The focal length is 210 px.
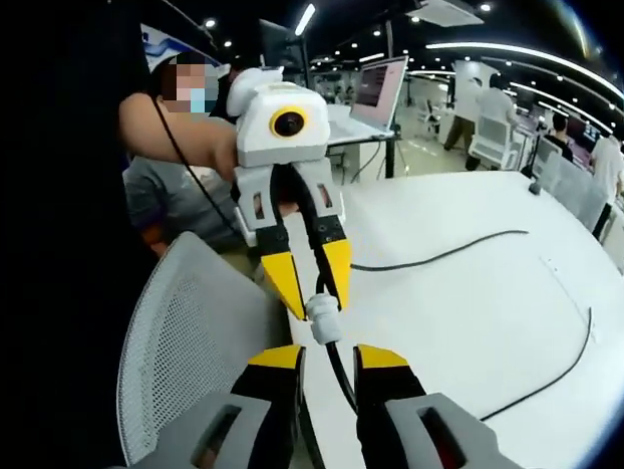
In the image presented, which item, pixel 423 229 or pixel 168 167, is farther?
pixel 168 167

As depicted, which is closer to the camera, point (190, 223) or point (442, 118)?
point (190, 223)

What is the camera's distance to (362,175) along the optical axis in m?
2.12

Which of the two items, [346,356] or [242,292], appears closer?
[346,356]

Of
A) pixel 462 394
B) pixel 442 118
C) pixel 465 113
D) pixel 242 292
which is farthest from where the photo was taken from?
pixel 442 118

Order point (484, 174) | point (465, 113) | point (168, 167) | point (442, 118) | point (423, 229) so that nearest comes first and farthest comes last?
point (423, 229), point (168, 167), point (484, 174), point (465, 113), point (442, 118)

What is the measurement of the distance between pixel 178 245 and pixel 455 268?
0.45m

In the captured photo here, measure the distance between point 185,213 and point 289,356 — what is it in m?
0.60

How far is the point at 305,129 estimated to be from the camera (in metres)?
0.14

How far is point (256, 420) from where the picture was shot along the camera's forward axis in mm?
43

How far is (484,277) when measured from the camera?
29.1 cm

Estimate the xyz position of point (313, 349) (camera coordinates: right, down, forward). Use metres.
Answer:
(0.001, 0.153, 0.252)

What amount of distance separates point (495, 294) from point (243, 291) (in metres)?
0.43

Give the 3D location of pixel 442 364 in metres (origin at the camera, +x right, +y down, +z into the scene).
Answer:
(0.171, 0.169, 0.201)

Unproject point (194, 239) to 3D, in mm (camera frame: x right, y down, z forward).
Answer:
(-162, 6, 260)

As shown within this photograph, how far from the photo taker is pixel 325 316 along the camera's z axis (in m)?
0.12

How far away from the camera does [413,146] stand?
10.817 ft

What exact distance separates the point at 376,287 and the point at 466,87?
12.679 ft

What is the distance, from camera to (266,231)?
0.484 ft

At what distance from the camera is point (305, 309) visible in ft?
0.45

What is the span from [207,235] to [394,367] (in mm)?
659

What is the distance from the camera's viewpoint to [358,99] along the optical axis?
0.66 m

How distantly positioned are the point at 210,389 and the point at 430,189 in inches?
26.68
